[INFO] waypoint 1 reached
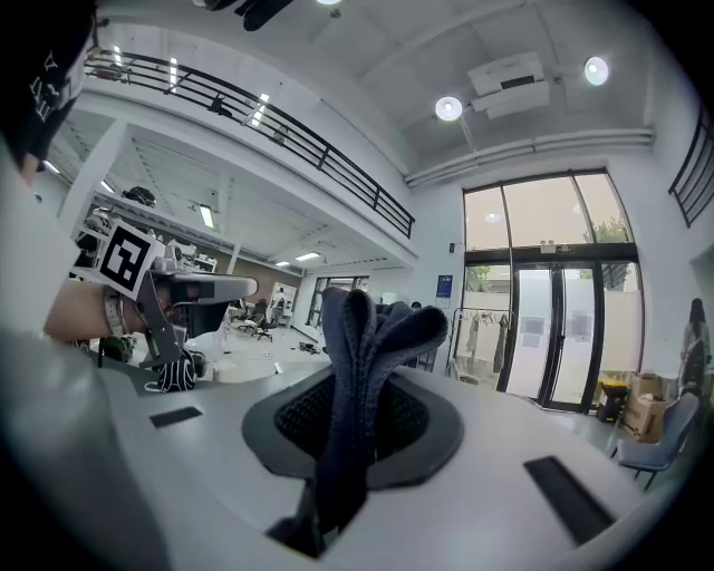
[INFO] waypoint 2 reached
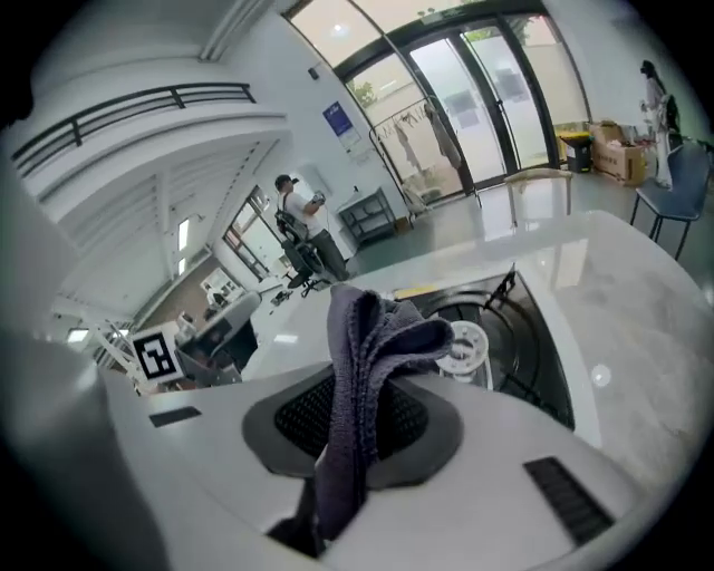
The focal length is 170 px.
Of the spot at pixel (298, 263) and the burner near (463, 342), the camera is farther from the spot at pixel (298, 263).
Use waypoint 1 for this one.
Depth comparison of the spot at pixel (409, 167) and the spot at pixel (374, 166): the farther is the spot at pixel (409, 167).
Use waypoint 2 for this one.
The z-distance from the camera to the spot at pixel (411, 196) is 2.22 m.
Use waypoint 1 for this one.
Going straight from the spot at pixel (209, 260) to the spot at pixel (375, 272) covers 5.84 m.
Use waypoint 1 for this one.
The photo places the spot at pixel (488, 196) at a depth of 2.99 m.
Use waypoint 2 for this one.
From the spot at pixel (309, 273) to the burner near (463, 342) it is 3.19 m.
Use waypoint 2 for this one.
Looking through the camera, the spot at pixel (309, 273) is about 3.18 m away.
